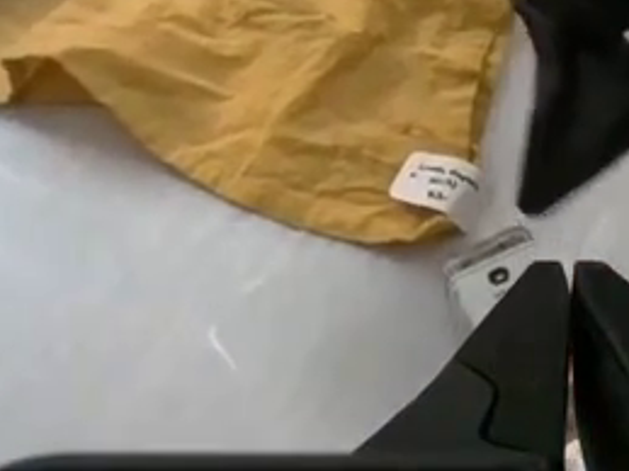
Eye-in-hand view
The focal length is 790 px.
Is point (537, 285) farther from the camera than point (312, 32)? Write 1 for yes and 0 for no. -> 0
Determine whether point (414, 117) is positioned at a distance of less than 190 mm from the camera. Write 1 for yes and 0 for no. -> 0
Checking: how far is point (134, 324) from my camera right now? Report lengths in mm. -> approximately 373 mm
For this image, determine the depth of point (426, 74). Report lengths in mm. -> approximately 433 mm
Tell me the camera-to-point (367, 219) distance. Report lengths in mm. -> approximately 389 mm
